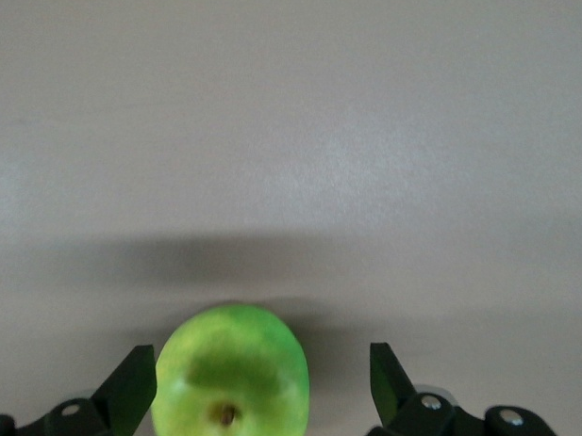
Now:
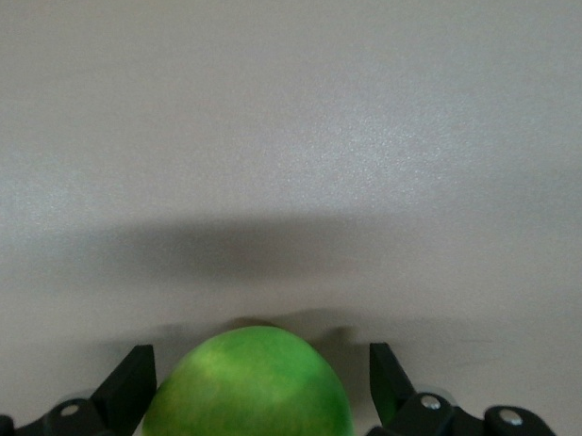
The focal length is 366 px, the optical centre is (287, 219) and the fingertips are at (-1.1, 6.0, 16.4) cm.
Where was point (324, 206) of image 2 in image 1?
[309, 226]
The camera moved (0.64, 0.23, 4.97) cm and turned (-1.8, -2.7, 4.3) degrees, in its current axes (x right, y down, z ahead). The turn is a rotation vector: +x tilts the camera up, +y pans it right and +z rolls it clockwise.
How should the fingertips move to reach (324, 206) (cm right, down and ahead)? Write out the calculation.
In image 1: (309, 226)
Lens distortion: small
With the camera's turn undone = (309, 226) rotated by (1.8, 2.7, -4.3) degrees = (326, 212)
Shift in y = 212 - 206 = 6 px, too small to triangulate
Depth by eye: about 17.0 cm
Right of the camera = (x - centre x) * depth / focal length = (324 - 287) * 17.0 / 366 = 1.7 cm
Down from the camera = (y - centre y) * depth / focal length = (206 - 219) * 17.0 / 366 = -0.6 cm
Offset = (right, down, depth) - fingertips = (1.7, -0.6, 17.0) - (-1.1, 6.0, 16.4) = (2.8, -6.6, 0.6) cm
Between the fingers? no
